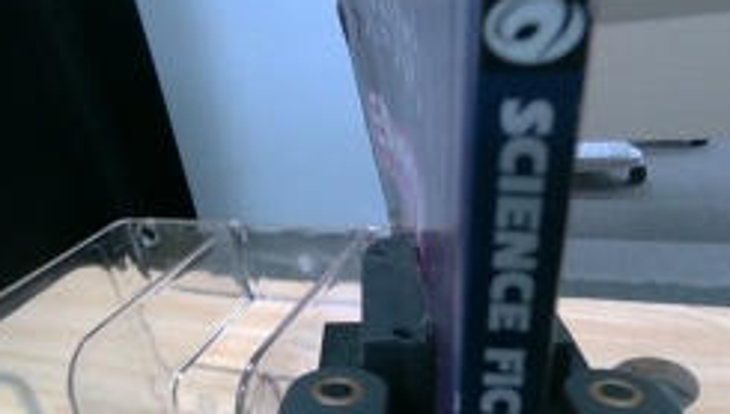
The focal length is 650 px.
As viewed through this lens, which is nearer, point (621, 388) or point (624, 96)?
point (621, 388)

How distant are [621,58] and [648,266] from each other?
1.604ft

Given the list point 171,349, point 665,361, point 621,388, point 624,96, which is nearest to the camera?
point 621,388

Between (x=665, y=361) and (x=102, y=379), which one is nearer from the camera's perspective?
(x=102, y=379)

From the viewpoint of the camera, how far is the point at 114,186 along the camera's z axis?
1.659 metres

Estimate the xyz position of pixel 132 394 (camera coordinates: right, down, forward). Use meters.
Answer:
(-0.112, 0.091, 0.308)

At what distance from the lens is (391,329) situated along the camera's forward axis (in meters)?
0.083

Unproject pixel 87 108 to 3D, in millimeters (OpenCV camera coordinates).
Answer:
(-662, -233, 1576)

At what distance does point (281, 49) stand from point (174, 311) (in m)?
1.419

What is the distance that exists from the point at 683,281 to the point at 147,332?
135.8cm

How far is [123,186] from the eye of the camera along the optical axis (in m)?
1.678

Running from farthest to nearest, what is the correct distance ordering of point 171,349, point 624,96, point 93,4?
point 93,4, point 624,96, point 171,349

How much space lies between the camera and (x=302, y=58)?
1.680m

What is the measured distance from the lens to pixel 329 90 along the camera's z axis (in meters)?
1.698

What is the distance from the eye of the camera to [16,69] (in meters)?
1.550

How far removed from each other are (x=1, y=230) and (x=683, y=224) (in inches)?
66.44

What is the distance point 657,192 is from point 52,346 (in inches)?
70.76

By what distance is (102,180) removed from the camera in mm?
1639

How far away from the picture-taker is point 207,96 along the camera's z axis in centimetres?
182.2

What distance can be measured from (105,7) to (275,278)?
1.454m

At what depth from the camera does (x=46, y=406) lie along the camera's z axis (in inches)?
12.71

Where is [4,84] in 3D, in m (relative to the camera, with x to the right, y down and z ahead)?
(-0.837, -0.282, 1.534)

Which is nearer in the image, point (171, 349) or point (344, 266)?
point (344, 266)
